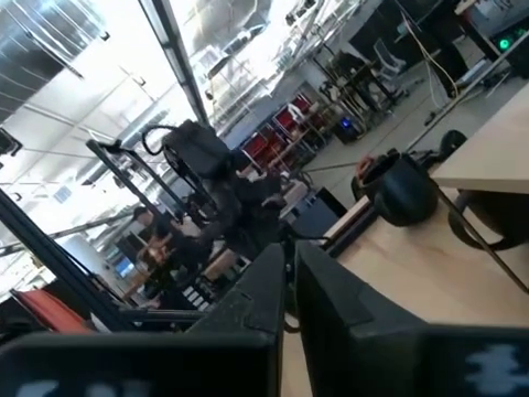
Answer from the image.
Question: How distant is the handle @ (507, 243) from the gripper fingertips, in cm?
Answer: 36.7

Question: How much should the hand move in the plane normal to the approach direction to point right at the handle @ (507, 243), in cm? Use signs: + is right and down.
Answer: (25.2, 11.9)

